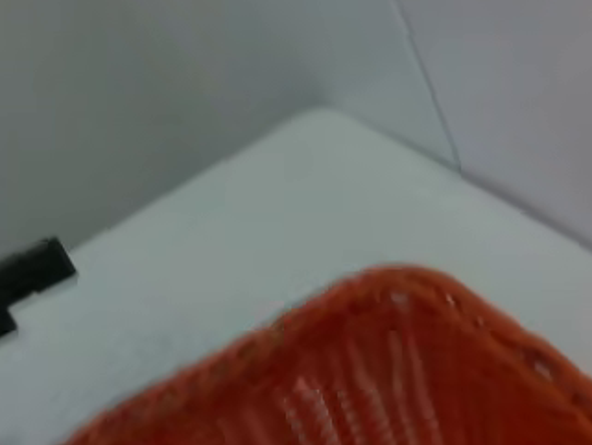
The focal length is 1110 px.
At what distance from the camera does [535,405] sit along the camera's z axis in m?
0.356

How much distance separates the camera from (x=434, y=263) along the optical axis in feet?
1.891

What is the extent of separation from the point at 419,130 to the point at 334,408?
23.7 centimetres

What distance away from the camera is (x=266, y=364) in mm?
414

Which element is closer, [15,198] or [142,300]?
[142,300]

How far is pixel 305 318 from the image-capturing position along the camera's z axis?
1.360 ft

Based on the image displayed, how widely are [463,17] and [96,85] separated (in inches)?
17.48

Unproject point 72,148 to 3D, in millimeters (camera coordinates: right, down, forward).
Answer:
(-179, -59, 886)

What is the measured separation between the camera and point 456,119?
0.568m

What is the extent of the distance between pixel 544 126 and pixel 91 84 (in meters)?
0.469

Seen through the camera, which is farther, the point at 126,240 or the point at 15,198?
the point at 15,198

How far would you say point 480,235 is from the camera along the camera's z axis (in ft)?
1.897

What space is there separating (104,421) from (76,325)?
0.833 ft

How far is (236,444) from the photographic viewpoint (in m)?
0.421

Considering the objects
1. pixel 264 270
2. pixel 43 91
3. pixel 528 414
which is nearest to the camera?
pixel 528 414

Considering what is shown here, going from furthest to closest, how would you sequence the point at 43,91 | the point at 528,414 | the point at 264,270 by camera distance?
the point at 43,91 > the point at 264,270 > the point at 528,414

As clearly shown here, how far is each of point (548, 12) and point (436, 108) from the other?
6.12 inches

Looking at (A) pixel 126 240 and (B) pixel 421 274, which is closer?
(B) pixel 421 274

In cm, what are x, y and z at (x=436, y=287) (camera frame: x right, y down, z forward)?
(4.9, 2.3, 39.9)

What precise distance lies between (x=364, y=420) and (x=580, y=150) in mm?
149

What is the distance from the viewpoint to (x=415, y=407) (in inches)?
16.63

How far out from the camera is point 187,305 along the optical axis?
63.2 centimetres

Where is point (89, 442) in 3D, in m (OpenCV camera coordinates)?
(-0.075, 0.080, 0.408)
